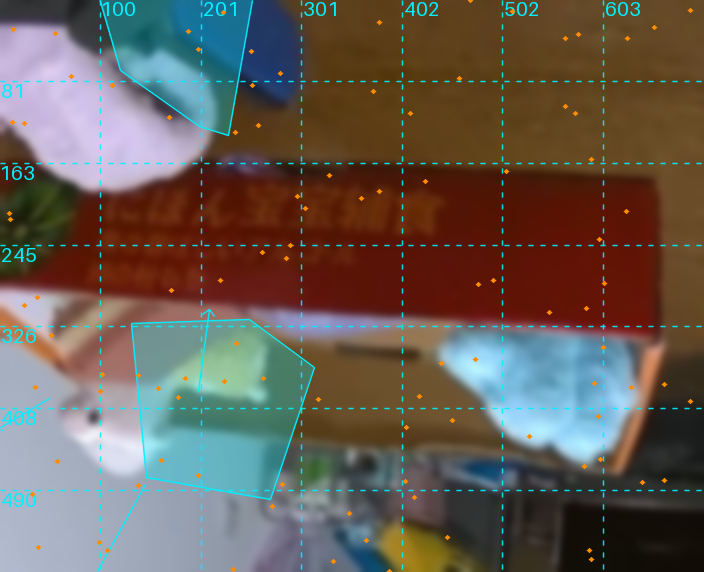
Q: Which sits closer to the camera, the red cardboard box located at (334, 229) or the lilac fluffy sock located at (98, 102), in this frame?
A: the lilac fluffy sock
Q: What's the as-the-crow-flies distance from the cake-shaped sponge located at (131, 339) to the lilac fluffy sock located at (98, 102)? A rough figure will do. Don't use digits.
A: fourteen centimetres
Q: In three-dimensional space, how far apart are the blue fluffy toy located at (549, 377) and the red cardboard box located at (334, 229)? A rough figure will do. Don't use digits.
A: ten centimetres
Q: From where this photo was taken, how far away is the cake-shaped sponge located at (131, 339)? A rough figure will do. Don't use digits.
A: thirty-six centimetres
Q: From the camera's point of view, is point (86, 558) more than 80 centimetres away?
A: yes
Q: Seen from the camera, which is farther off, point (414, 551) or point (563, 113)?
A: point (414, 551)
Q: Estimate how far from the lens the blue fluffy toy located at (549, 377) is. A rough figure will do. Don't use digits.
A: twenty-nine centimetres
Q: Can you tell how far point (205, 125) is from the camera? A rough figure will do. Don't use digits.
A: twenty-nine centimetres
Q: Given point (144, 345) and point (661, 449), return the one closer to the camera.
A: point (144, 345)
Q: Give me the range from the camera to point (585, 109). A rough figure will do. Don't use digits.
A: twenty-eight centimetres
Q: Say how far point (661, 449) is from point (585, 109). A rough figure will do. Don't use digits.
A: one hundred two centimetres
